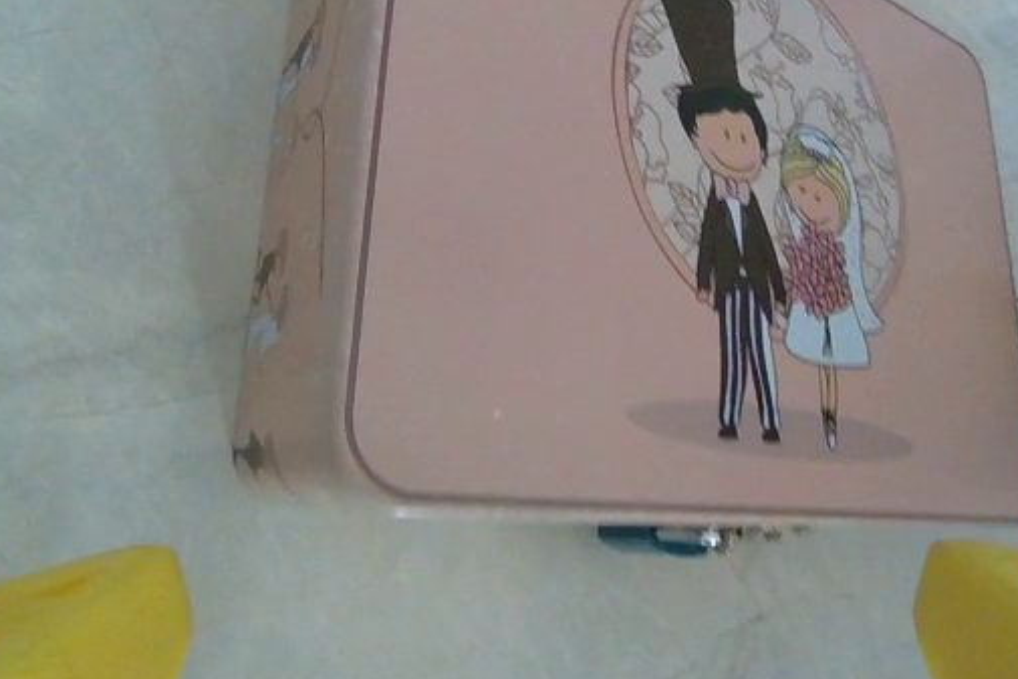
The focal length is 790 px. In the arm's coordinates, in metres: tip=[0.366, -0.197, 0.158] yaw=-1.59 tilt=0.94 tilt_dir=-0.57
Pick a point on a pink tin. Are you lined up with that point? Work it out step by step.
Pink tin: at (633, 228)
Spot straight below the gripper: (235, 559)
Offset right in the picture: about 0.059 m
Offset up in the picture: about 0.073 m
Picture right, in the arm's axes = (cos(yaw), sin(yaw)) = (cos(-1.59), sin(-1.59)) = (-0.019, -1.000)
Picture up, in the arm's axes = (-sin(yaw), cos(yaw)) = (1.000, -0.019)
Move = offset right * picture right + offset up * picture up = 0.059 * (-0.019, -1.000) + 0.073 * (1.000, -0.019) = (0.072, -0.060) m
New position = tip + move = (0.366, -0.197) + (0.072, -0.060) = (0.438, -0.257) m
Length of the move = sqrt(0.072^2 + (-0.060)^2) = 0.094 m
Lined up (within 0.02 m)? 0.094 >= 0.02, so no
